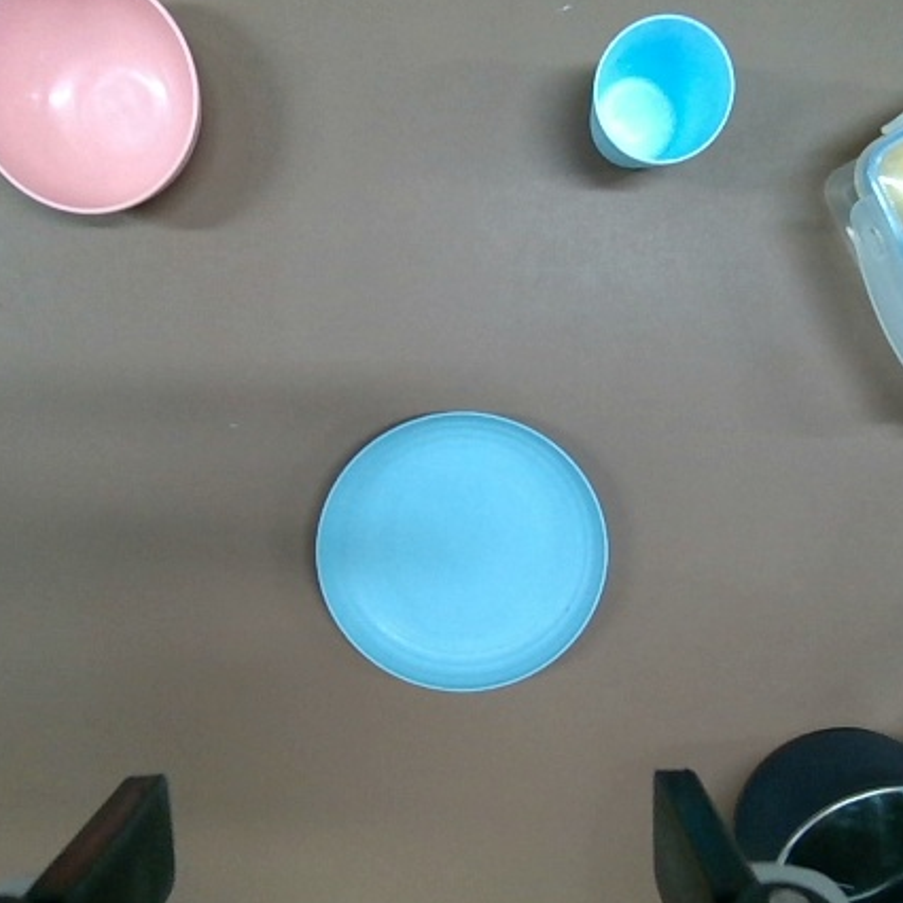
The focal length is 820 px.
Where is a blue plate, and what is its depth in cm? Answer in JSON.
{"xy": [461, 528], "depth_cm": 57.6}
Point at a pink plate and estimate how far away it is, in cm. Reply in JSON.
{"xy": [79, 83], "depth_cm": 51.4}
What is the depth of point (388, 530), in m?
0.576
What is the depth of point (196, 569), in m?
0.583
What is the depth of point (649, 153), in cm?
52.4
